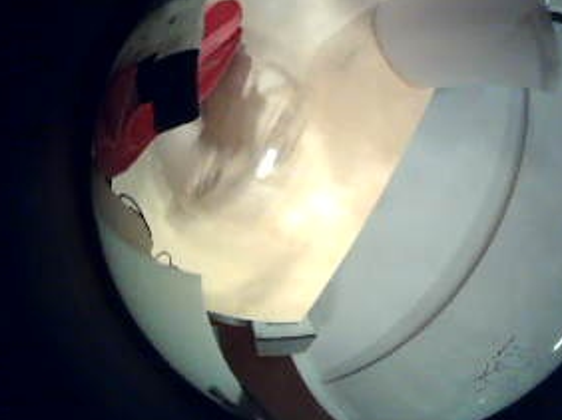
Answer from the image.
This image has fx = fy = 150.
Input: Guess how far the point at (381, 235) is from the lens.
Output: 62.7cm
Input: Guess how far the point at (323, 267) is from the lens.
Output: 26.3cm
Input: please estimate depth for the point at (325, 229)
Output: 22.2cm
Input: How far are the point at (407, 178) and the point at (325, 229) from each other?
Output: 60.3cm
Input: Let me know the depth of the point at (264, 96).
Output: 13.6cm
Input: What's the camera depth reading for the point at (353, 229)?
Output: 22.9cm
